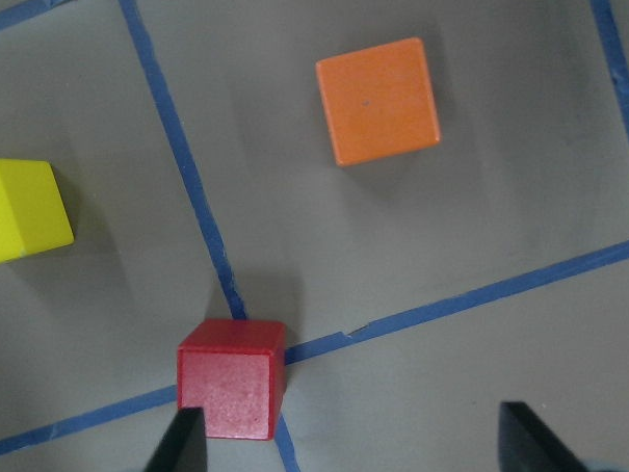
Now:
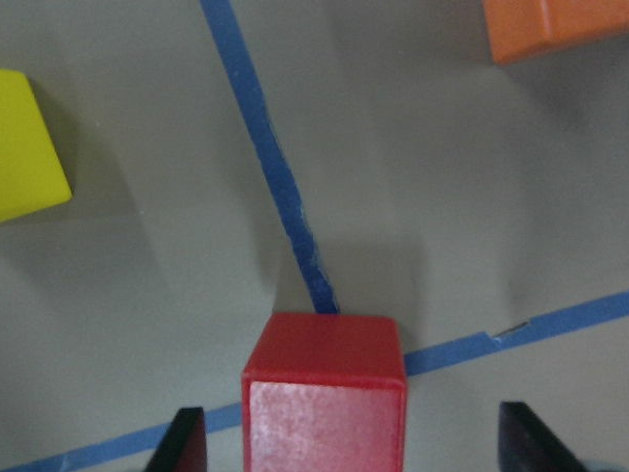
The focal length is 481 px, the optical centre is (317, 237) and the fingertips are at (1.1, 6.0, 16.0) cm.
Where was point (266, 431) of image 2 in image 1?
[191, 383]
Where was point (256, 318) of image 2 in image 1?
[193, 323]
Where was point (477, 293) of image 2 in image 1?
[335, 306]
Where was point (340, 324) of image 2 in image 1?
[247, 325]
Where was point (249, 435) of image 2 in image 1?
[181, 386]
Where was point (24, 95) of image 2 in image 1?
[47, 176]
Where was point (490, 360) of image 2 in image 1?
[344, 350]
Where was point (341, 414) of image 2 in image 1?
[236, 371]
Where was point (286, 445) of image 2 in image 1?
[203, 392]
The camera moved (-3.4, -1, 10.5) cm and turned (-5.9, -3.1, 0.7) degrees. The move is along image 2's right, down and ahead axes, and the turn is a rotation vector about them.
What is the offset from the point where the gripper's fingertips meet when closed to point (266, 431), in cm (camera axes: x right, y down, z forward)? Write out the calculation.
Same point in image 1: (191, 383)
Lens distortion: small
With the camera's turn undone = (191, 383) rotated by (5.9, 3.1, -0.7) degrees = (223, 330)
Parallax in y = 330 - 431 = -101 px
Pixels from centre = 330 - 237 = 93 px
Depth = (focal length × move down - pixels from centre × move ahead) / parallax = (481 × (-1) - 93 × 10.5) / (-101) = (-481 - 976.5) / (-101) = -1457.5 / (-101) = 14.4 cm
Right of the camera = (x - centre x) × depth / focal length = (266 - 317) × 14.4 / 481 = -1.5 cm
Down from the camera = (y - centre y) × depth / focal length = (431 - 237) × 14.4 / 481 = 5.8 cm
From the fingertips = (right, down, depth) - fingertips = (-1.5, 5.8, 14.4) - (1.1, 6.0, 16.0) = (-2.6, -0.2, -1.6) cm
Between the fingers? maybe
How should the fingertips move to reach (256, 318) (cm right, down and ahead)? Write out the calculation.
Same point in image 1: (193, 323)
Lens distortion: small
With the camera's turn undone = (193, 323) rotated by (5.9, 3.1, -0.7) degrees = (223, 273)
Parallax in y = 273 - 318 = -45 px
Pixels from centre = 273 - 237 = 36 px
Depth = (focal length × move down - pixels from centre × move ahead) / parallax = (481 × (-1) - 36 × 10.5) / (-45) = (-481 - 378) / (-45) = -859 / (-45) = 19.1 cm
Right of the camera = (x - centre x) × depth / focal length = (256 - 317) × 19.1 / 481 = -2.4 cm
Down from the camera = (y - centre y) × depth / focal length = (318 - 237) × 19.1 / 481 = 3.2 cm
From the fingertips = (right, down, depth) - fingertips = (-2.4, 3.2, 19.1) - (1.1, 6.0, 16.0) = (-3.5, -2.8, 3.1) cm
Between the fingers? no
